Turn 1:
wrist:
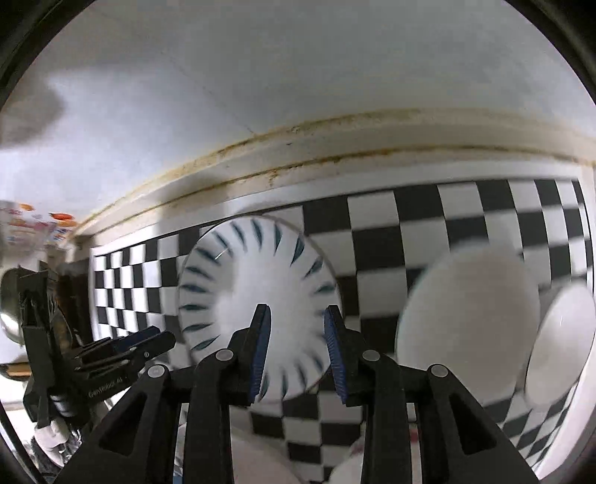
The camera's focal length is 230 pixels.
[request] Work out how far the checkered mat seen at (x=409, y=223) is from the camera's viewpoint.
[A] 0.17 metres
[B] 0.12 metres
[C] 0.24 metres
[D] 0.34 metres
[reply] A
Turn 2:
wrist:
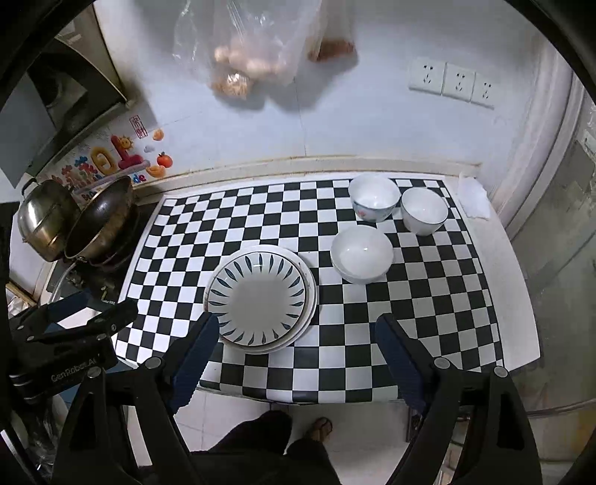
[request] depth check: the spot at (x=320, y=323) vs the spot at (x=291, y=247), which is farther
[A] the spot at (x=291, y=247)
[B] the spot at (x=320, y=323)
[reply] A
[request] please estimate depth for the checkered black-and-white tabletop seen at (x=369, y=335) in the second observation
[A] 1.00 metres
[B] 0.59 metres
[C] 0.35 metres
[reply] C
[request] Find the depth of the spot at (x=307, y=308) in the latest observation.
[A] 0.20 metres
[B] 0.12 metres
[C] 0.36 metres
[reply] C
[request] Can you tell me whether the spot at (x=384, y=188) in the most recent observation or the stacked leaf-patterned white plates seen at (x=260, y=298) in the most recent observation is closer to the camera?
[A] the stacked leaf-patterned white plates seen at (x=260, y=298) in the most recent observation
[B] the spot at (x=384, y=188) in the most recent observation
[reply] A
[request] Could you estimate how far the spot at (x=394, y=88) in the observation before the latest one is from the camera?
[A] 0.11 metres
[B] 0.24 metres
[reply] A
